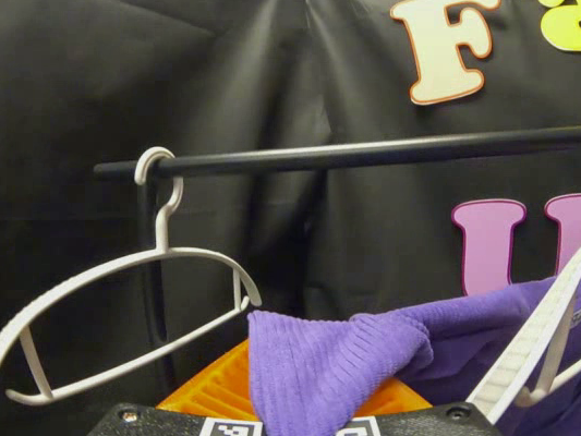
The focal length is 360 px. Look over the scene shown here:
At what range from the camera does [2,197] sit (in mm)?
306

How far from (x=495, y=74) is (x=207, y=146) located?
1.955 feet

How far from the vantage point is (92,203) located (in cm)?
40.6

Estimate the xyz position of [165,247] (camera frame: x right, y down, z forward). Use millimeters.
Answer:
(-94, 28, 253)

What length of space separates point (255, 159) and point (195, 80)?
409 millimetres

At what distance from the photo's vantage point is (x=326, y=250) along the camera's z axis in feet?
2.626

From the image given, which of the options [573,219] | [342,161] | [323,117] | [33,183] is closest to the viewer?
[342,161]

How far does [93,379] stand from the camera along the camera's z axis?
0.188 meters

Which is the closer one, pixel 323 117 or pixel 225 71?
pixel 225 71

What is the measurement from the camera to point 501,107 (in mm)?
568

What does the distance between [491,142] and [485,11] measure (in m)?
0.677

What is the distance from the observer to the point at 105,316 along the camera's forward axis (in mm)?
433

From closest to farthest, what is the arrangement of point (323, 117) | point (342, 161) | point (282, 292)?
point (342, 161) < point (282, 292) < point (323, 117)

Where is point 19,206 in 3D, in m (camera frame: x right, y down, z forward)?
(-0.322, 0.001, 0.324)

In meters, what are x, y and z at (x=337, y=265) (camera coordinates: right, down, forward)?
(0.106, 0.125, 0.786)

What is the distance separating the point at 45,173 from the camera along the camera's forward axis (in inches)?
13.82

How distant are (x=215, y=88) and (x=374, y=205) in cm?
42.9

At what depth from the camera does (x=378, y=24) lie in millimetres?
729

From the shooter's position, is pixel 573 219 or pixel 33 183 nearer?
pixel 33 183

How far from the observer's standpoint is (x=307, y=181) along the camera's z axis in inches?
29.54

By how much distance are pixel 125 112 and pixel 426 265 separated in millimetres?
633

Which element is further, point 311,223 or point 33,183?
point 311,223

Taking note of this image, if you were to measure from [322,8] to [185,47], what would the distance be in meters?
0.543
